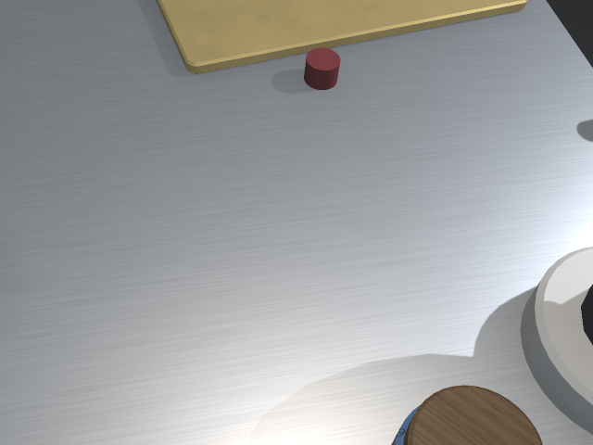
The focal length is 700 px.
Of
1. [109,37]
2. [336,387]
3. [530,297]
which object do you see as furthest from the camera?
[109,37]

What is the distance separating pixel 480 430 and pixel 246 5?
0.449m

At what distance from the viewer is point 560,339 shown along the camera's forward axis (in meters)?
0.425

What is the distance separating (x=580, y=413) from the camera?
0.417m

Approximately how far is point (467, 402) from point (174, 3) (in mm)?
453

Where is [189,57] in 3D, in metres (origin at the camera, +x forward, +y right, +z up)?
(0.588, -0.089, 0.137)

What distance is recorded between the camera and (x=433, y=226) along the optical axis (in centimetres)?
51.5

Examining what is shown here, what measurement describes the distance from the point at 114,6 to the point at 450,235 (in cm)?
36.9

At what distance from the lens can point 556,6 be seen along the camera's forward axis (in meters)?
2.222

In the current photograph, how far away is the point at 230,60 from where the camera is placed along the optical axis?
1.948ft

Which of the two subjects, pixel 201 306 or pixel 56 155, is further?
pixel 56 155

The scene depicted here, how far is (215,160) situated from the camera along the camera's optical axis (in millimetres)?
537

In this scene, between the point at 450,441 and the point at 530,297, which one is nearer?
the point at 450,441

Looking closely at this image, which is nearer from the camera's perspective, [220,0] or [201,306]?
[201,306]

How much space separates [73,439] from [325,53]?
1.181ft

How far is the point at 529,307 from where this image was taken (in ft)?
1.497

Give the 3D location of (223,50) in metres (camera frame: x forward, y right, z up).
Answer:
(0.597, -0.062, 0.146)

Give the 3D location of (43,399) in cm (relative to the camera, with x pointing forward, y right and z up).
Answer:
(41.3, -14.9, -10.4)

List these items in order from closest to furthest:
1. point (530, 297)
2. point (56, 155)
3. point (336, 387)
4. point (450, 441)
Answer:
point (450, 441), point (336, 387), point (530, 297), point (56, 155)

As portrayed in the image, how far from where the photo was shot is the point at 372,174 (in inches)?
21.31

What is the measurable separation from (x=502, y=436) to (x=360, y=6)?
445 mm

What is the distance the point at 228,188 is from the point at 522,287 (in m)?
0.221

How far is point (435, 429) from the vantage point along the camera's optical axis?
0.320 metres
